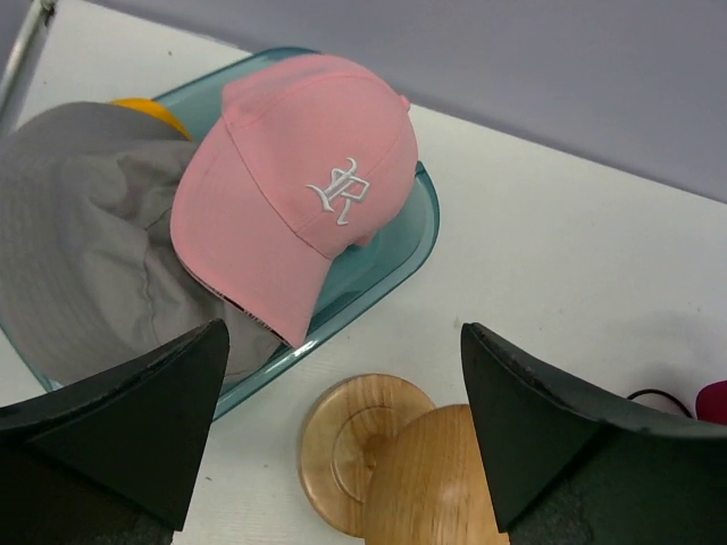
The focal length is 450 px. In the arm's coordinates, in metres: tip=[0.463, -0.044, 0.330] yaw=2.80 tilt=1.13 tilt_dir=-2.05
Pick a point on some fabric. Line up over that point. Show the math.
Fabric: at (97, 290)
Going straight down, the gripper lands at: (278, 358)
Offset right in the picture ≈ -0.117 m
Offset up in the picture ≈ 0.034 m
Picture right, in the arm's axes = (cos(yaw), sin(yaw)) = (cos(2.80), sin(2.80)) = (-0.942, 0.335)
Picture up, in the arm's axes = (-sin(yaw), cos(yaw)) = (-0.335, -0.942)
Move = offset right · picture right + offset up · picture up = -0.117 · (-0.942, 0.335) + 0.034 · (-0.335, -0.942) = (0.099, -0.071) m
Goal = tip + move = (0.463, -0.044) + (0.099, -0.071) = (0.562, -0.115) m
Length of the move = √(0.099² + (-0.071)²) = 0.122 m
Lined up already (within 0.02 m)? 0.122 ≥ 0.02, so no
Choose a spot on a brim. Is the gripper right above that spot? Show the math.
Brim: at (233, 243)
Going straight down, the gripper lands at: (278, 358)
Offset right in the picture ≈ -0.041 m
Offset up in the picture ≈ 0.071 m
Picture right, in the arm's axes = (cos(yaw), sin(yaw)) = (cos(2.80), sin(2.80)) = (-0.942, 0.335)
Picture up, in the arm's axes = (-sin(yaw), cos(yaw)) = (-0.335, -0.942)
Move = offset right · picture right + offset up · picture up = -0.041 · (-0.942, 0.335) + 0.071 · (-0.335, -0.942) = (0.015, -0.081) m
Goal = tip + move = (0.463, -0.044) + (0.015, -0.081) = (0.478, -0.125) m
Length of the move = √(0.015² + (-0.081)²) = 0.082 m
Lined up (within 0.02 m)? 0.082 ≥ 0.02, so no
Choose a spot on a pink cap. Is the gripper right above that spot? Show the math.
Pink cap: at (303, 169)
Going straight down, the gripper lands at: (278, 358)
Offset right in the picture ≈ 0.002 m
Offset up in the picture ≈ 0.130 m
Picture right, in the arm's axes = (cos(yaw), sin(yaw)) = (cos(2.80), sin(2.80)) = (-0.942, 0.335)
Picture up, in the arm's axes = (-sin(yaw), cos(yaw)) = (-0.335, -0.942)
Move = offset right · picture right + offset up · picture up = 0.002 · (-0.942, 0.335) + 0.130 · (-0.335, -0.942) = (-0.045, -0.122) m
Goal = tip + move = (0.463, -0.044) + (-0.045, -0.122) = (0.418, -0.166) m
Length of the move = √((-0.045)² + (-0.122)²) = 0.130 m
Lined up (within 0.02 m)? 0.130 ≥ 0.02, so no
